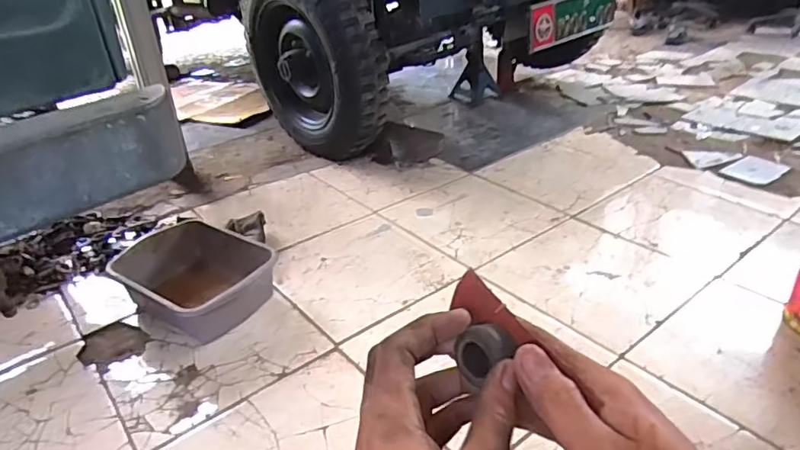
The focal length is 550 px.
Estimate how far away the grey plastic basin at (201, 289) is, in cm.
127.5
